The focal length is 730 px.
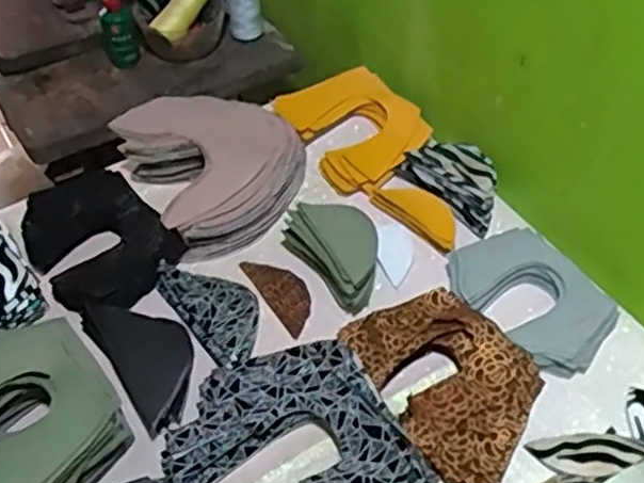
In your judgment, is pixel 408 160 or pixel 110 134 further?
pixel 110 134

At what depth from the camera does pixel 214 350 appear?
67.6 cm

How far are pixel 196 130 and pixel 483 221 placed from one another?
0.327 meters

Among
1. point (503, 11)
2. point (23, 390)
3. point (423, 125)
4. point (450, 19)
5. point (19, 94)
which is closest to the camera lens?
point (23, 390)

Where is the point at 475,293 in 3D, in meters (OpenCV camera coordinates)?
(0.149, 0.051, 0.713)

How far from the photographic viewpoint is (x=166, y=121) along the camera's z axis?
0.805m

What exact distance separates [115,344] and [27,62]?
51.9 cm

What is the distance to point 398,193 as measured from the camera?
815mm

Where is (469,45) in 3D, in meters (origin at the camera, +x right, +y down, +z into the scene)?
(0.155, -0.205, 0.770)

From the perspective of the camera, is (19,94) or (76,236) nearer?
(76,236)

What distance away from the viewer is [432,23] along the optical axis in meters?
0.807

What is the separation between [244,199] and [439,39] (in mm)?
279

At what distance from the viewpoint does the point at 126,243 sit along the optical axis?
0.744m

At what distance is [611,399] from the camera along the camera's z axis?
65.2 centimetres

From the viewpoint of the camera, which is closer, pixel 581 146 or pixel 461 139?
pixel 581 146

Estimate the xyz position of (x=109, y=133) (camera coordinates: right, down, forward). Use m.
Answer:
(-0.267, -0.135, 0.917)

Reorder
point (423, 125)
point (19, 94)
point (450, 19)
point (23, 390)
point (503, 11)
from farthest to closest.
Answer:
point (19, 94) → point (423, 125) → point (450, 19) → point (503, 11) → point (23, 390)

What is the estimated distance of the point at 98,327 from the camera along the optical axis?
2.239 feet

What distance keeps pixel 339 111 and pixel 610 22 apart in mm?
361

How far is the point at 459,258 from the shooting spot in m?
0.743

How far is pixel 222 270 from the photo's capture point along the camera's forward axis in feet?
2.564

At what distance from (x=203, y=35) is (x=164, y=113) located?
239 mm

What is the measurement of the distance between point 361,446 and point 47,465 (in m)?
0.248
